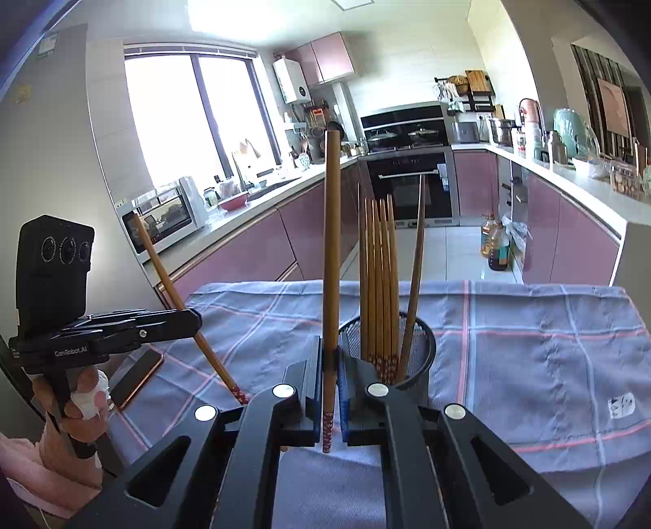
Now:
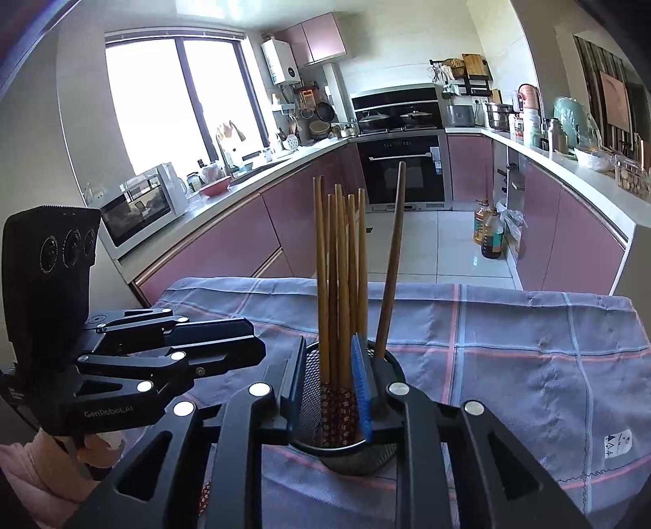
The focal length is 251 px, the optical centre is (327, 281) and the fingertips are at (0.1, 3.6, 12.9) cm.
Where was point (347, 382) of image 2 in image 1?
[389, 351]
